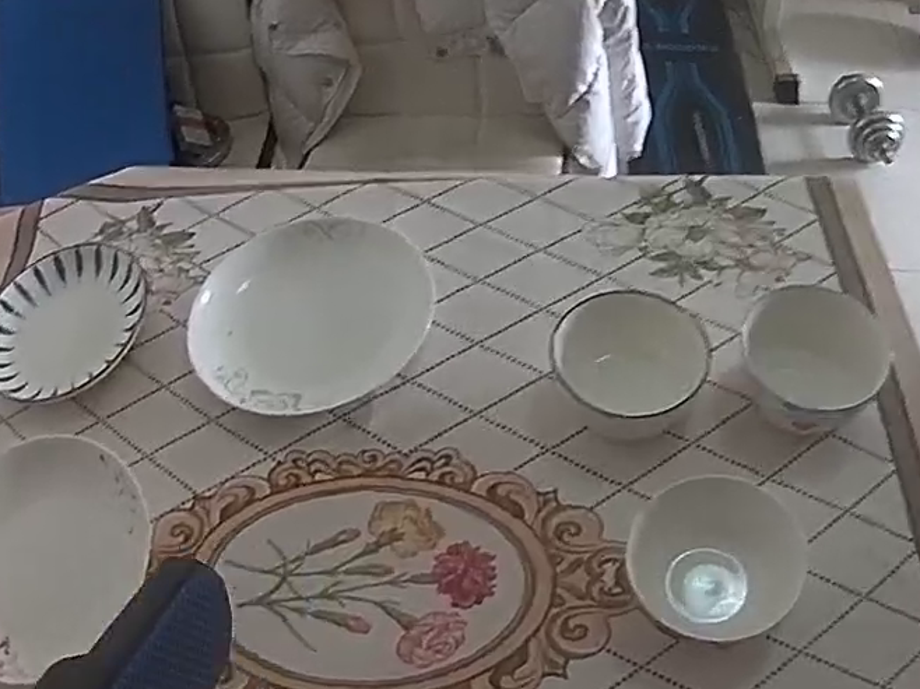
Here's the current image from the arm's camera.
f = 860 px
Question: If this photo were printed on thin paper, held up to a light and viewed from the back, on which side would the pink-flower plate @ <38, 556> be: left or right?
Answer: right

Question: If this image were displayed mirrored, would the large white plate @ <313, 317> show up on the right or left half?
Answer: right

